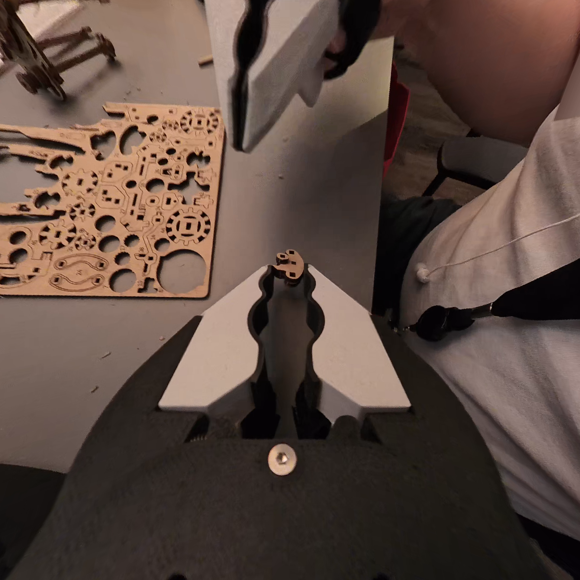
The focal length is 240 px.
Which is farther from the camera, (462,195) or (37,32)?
(462,195)

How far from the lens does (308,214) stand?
18.4 centimetres

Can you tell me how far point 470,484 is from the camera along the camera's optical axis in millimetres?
50

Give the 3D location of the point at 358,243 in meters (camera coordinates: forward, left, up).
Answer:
(0.179, -0.050, 0.034)

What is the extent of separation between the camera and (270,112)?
10.8cm

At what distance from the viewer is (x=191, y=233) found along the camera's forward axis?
0.548ft

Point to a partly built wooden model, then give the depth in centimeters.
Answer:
[31, 56], 17.8 centimeters

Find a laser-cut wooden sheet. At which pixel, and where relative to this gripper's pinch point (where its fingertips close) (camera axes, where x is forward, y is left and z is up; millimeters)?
(110,204), offset (16, 124, 45)

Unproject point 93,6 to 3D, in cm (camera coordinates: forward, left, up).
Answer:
(24.3, 19.6, 28.3)

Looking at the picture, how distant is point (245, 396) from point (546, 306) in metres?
0.157

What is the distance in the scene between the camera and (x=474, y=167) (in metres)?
0.355

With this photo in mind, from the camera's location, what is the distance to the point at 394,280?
31.4 centimetres

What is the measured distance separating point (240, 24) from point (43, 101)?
209 millimetres

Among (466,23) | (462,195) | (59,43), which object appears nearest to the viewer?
(466,23)

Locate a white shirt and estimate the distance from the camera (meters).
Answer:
[504,359], 0.145 meters

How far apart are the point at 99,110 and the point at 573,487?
1.289ft

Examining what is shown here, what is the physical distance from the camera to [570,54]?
195 mm

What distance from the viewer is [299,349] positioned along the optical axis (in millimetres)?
151

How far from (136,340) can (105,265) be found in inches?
2.11

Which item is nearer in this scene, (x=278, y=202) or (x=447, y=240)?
(x=278, y=202)
